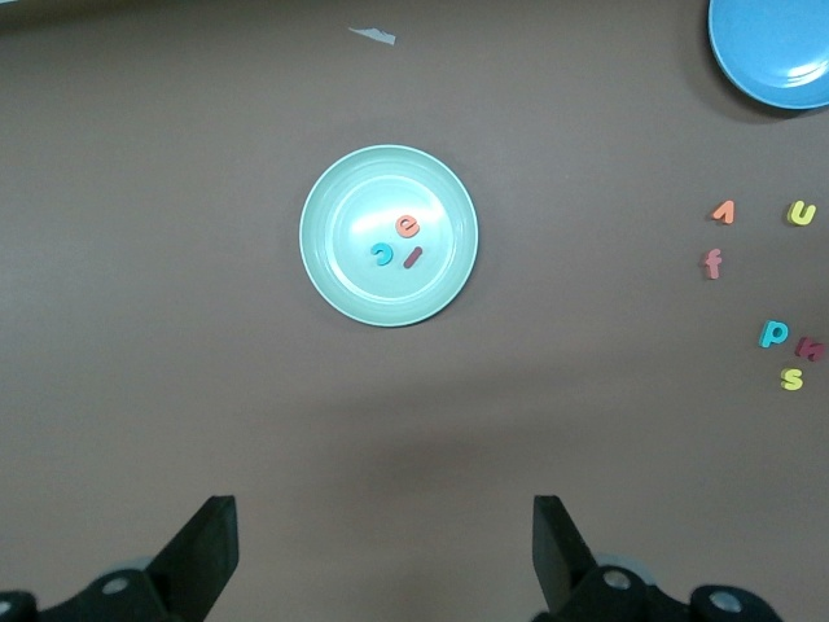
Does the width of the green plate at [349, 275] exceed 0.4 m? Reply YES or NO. NO
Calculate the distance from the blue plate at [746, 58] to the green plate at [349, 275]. Approx. 0.491 m
